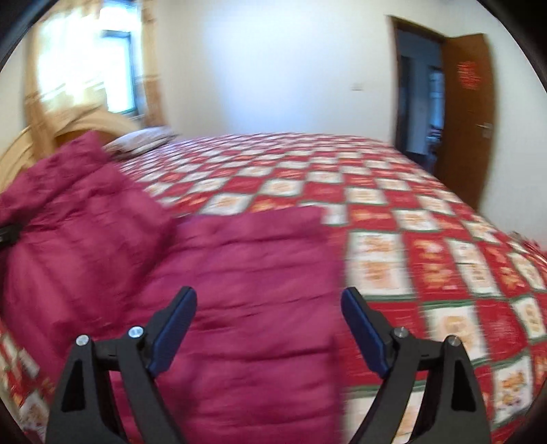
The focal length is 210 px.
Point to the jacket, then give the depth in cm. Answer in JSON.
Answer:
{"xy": [239, 291], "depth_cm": 21.3}

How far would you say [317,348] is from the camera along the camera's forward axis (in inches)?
6.12

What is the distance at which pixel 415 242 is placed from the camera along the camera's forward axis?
0.273 metres

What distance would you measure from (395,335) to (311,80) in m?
2.347

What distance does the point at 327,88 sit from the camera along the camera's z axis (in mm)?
1735

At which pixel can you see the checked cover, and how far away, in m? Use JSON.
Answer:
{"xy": [427, 239], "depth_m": 0.275}

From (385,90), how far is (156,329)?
2.545 m

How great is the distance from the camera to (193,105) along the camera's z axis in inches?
78.68

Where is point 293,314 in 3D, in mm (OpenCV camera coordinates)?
(25, 78, 187)

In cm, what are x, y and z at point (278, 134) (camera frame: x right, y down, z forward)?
(7.4, -64.0, 125.0)

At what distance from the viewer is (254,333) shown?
6.83 inches

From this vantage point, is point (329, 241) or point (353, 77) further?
point (353, 77)

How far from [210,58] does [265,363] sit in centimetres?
259.6

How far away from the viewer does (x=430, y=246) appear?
0.261 meters

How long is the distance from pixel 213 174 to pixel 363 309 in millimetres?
589

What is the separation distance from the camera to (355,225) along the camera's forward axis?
0.327m

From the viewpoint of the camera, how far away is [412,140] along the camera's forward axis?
10.070 feet

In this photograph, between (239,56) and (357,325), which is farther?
(239,56)

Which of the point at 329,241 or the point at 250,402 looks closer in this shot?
the point at 250,402
